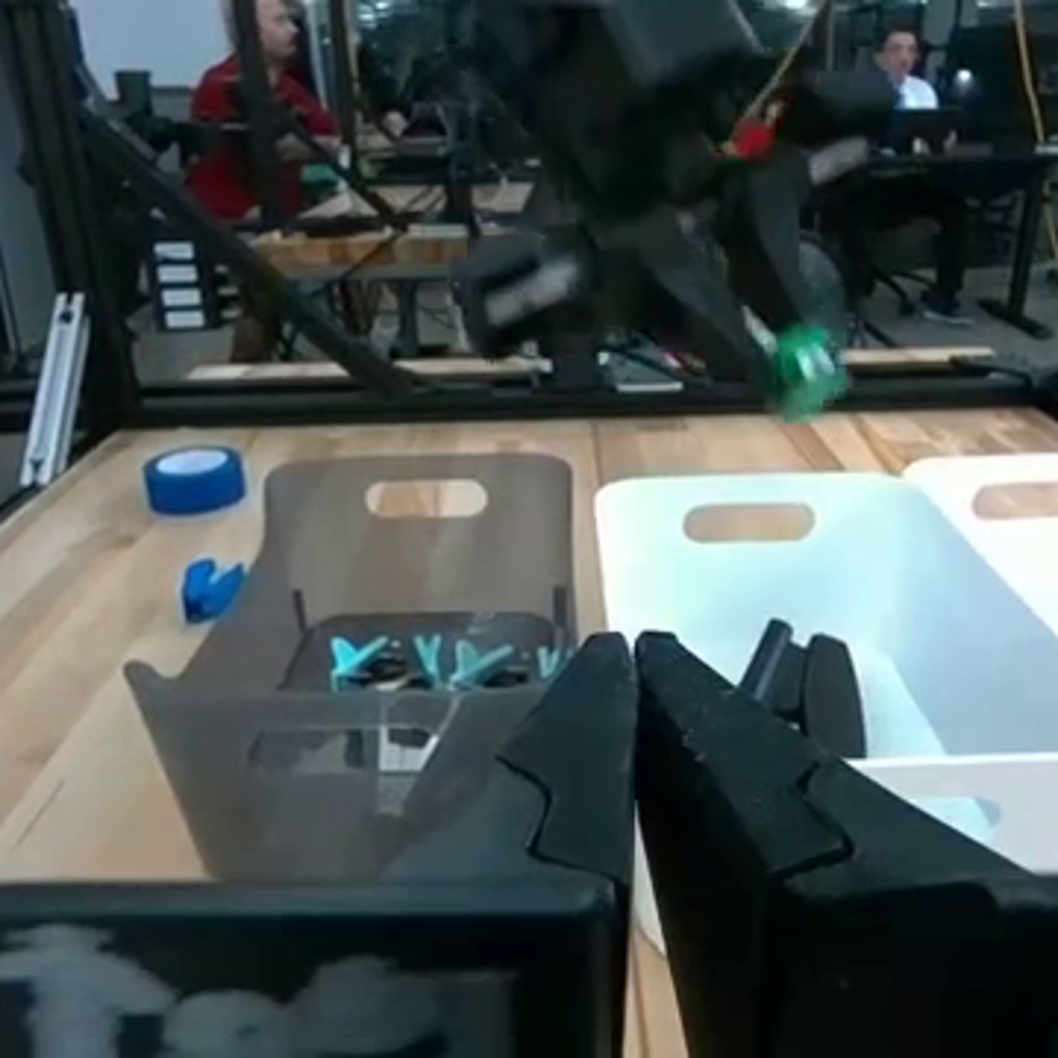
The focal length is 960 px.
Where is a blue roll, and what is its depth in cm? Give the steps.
Location: (195, 474)
Opposite edges: (145, 481), (245, 481)
Span in the image = 245 − 145 = 100 px
True span ≈ 6.0 cm
Distance from the camera = focal length × true span ÷ span in the image = 960 × 6.0 ÷ 100 = 57.6 cm
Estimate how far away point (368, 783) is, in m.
0.29
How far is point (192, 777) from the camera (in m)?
0.29
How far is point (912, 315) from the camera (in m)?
3.97
